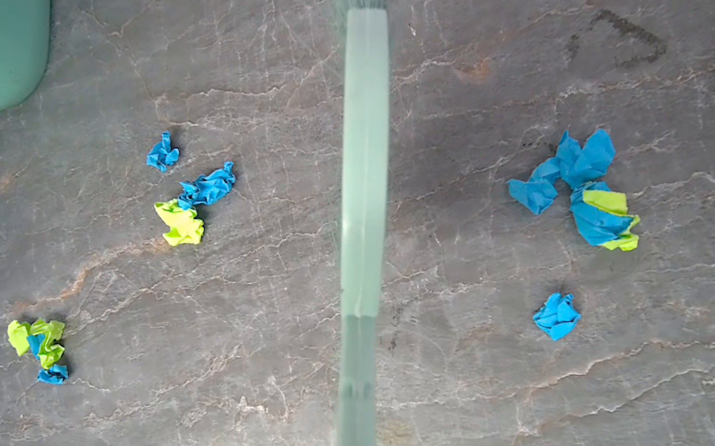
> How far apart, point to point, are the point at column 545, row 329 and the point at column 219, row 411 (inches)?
8.4 in
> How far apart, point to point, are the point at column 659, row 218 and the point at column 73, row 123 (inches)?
16.2 in
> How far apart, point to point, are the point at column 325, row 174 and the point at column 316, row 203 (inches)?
0.7 in
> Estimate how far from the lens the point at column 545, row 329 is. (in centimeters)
24.1 cm
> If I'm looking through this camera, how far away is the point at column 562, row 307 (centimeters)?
23.4 cm
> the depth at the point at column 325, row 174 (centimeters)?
29.4 cm
